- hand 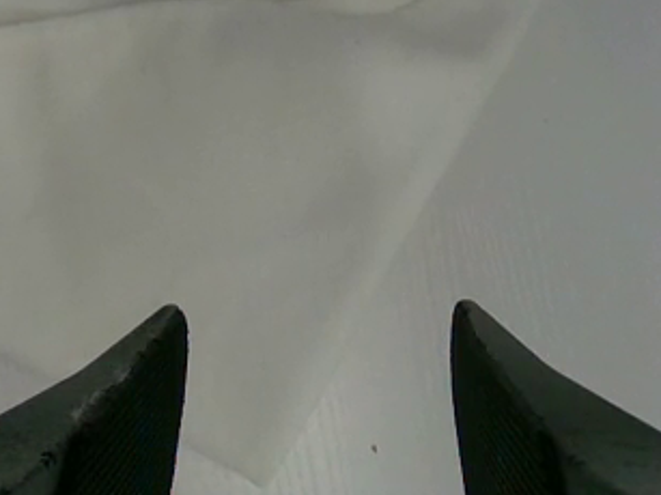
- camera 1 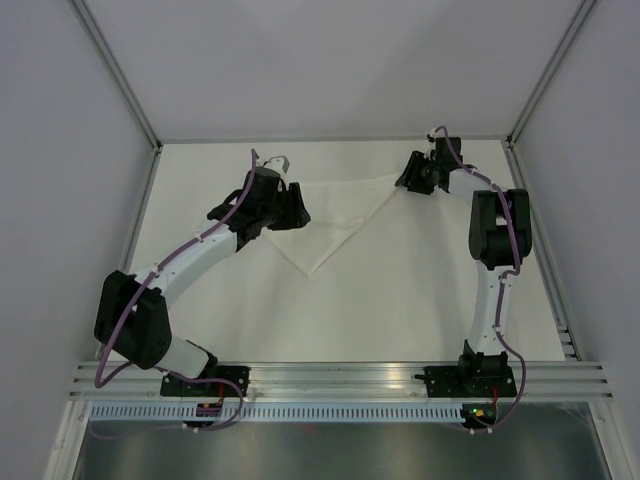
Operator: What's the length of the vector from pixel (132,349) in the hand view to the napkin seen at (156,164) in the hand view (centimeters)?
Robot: 16.4
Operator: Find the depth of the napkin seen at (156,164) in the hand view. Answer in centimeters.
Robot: 27.7
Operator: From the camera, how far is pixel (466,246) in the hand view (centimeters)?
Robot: 32.8
